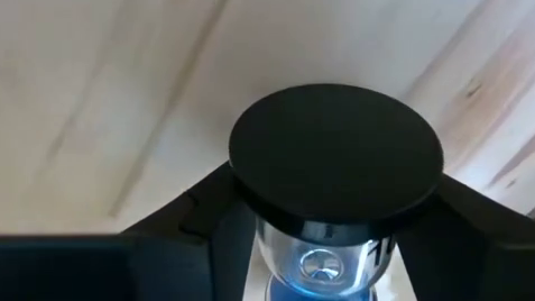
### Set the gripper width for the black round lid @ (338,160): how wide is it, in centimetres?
4.7 centimetres

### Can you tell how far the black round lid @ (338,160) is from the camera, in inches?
3.2 inches

